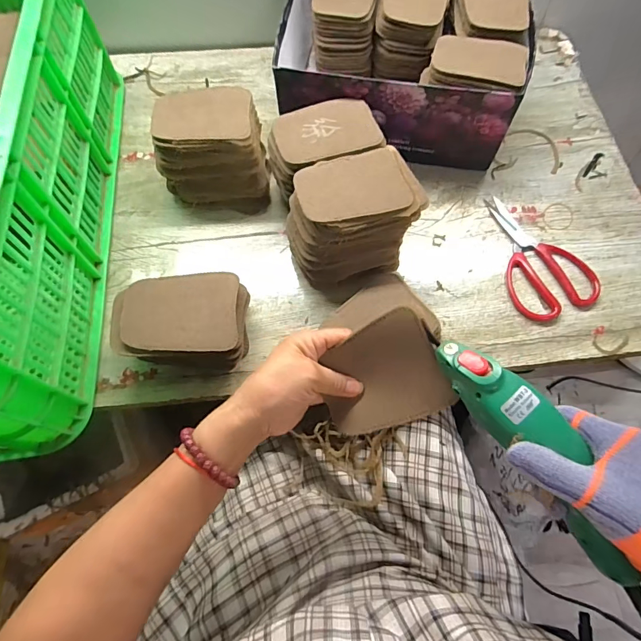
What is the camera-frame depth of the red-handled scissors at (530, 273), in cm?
54.6
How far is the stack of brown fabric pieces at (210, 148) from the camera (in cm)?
54.5
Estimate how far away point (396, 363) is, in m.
0.343
